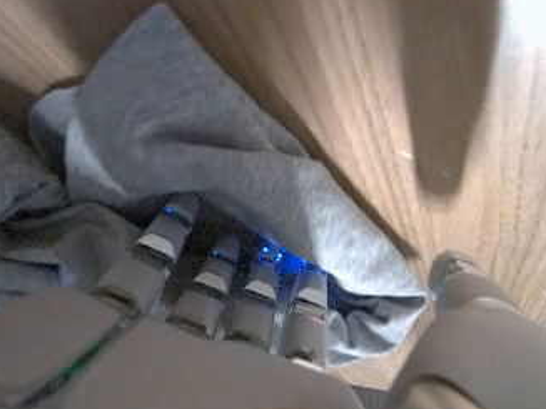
From this vantage point, how far off is the cloth at (201,124)? Report lengths in m. Leave out the unit.
0.122
Give me the range from the camera to point (339,49). Report lengths in m. Leave out the unit.
0.111
What's the straight distance from point (221,82) over to the cloth at (201,124)? Report lengths in m. Leave out the unit.
0.014
